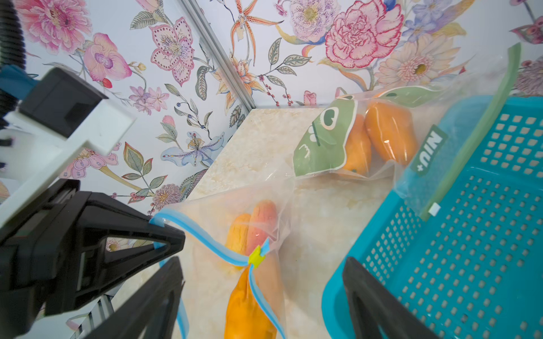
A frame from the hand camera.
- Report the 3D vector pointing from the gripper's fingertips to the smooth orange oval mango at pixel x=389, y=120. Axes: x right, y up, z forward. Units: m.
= (0.191, 0.111, 0.197)
